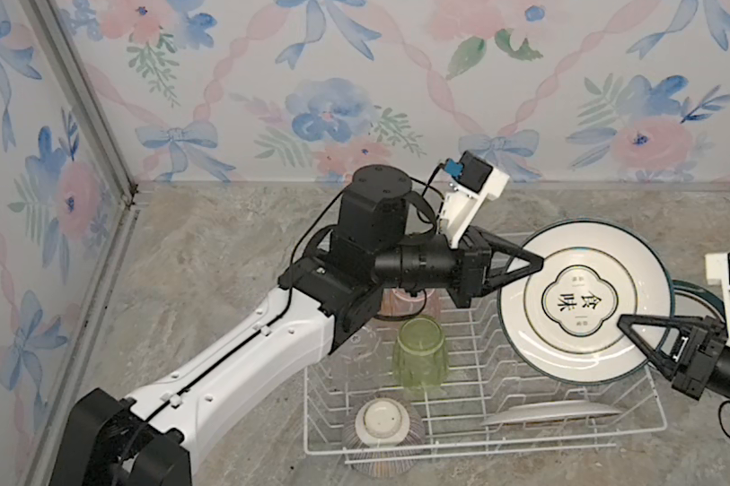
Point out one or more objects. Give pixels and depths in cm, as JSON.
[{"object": "white plate in rack", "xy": [544, 409], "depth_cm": 84.0}]
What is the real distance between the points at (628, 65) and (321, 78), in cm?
49.6
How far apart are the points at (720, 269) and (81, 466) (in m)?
0.57
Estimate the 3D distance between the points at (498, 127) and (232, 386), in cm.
79.9
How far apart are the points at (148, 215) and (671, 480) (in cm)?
94.9
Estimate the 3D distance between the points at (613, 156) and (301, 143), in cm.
56.7
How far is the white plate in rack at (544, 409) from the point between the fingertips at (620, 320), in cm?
18.7
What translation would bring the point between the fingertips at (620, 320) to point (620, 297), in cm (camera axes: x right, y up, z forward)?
-0.3, 2.5, -0.9
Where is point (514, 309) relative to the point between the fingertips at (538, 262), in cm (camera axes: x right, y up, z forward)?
-2.4, -5.2, 0.5
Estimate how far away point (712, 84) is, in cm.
110.4
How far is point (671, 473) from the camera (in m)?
0.90
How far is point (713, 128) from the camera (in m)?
1.17
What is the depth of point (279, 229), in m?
1.17
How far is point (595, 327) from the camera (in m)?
0.72
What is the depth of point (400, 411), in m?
0.87
